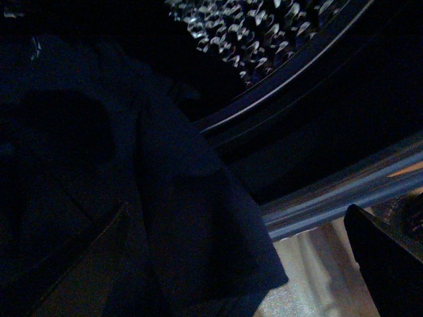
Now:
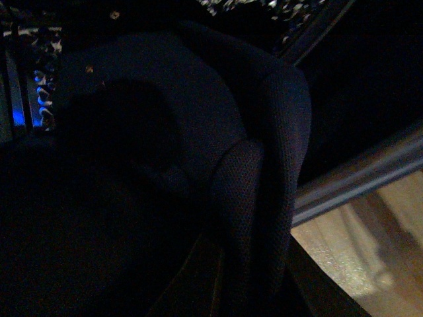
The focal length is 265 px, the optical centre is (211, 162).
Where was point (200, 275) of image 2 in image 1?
on the gripper
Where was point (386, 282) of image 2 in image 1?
[334, 316]
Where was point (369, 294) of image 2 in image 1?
out of view
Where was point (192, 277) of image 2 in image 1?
on the gripper
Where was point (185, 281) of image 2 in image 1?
on the gripper
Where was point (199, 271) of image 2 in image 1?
on the gripper
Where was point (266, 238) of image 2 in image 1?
on the gripper
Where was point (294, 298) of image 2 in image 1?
on the gripper
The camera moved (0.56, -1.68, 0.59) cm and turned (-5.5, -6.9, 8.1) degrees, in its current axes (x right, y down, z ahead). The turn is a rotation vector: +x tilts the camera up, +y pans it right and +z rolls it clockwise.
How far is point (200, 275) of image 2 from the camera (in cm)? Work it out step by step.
In image 1: it moves with the camera, so can't triangulate
Estimated depth ≈ 6.2 cm
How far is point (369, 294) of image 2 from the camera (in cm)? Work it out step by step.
In image 1: out of view, so can't triangulate
Estimated depth ≈ 51.0 cm
